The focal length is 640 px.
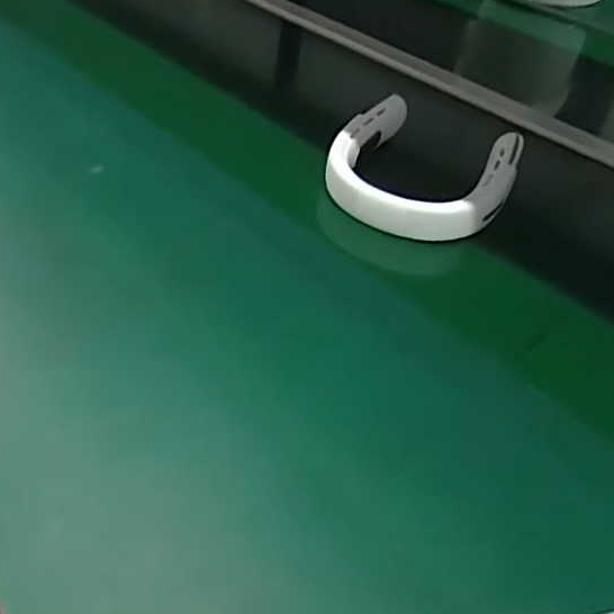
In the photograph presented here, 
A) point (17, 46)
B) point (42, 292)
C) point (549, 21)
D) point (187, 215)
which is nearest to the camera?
point (42, 292)

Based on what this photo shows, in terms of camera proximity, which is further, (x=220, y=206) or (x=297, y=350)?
(x=220, y=206)

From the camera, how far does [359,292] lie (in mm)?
587

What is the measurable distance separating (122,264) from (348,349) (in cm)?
21.6

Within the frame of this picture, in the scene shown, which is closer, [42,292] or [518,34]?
[42,292]

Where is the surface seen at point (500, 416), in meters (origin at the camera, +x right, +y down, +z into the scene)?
(0.147, 0.084, 0.513)

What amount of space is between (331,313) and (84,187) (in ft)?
0.956

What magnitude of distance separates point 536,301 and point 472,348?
0.309 ft

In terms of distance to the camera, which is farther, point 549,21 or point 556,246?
point 556,246

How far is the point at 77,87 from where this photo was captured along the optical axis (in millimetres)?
787

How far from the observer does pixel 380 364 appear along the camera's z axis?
531 millimetres

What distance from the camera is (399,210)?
0.630 metres

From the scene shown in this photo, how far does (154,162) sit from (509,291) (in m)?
0.380

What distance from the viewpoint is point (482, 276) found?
0.635 m

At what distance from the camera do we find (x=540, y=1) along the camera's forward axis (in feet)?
4.324

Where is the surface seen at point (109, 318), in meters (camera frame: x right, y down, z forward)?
(-0.170, 0.010, 0.534)

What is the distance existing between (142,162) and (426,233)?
1.006ft

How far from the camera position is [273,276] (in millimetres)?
585

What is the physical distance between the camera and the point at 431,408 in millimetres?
511

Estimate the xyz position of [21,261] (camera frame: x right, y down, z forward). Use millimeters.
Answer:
(-259, -42, 554)

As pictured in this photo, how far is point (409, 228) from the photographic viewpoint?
0.653 metres

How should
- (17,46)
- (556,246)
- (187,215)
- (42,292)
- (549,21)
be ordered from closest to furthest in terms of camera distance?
(42,292) → (187,215) → (17,46) → (549,21) → (556,246)

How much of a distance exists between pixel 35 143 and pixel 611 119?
3.600 ft
